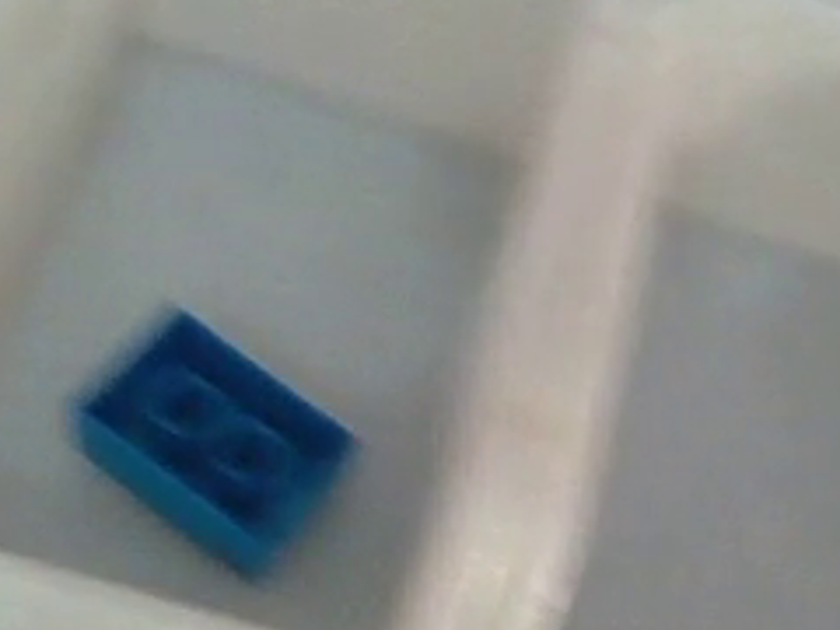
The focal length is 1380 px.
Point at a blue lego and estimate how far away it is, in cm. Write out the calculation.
Position in the image: (197, 428)
Edges: (117, 370), (310, 515)
Size in pixels = √((310 − 117)² + (515 − 370)²) = 241 px
Actual size ≈ 4.9 cm
Distance from the camera = focal length × actual size ÷ size in pixels = 1380 × 4.9 ÷ 241 = 28.1 cm
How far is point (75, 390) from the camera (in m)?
0.293
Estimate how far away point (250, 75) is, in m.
0.336
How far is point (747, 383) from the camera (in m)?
0.333
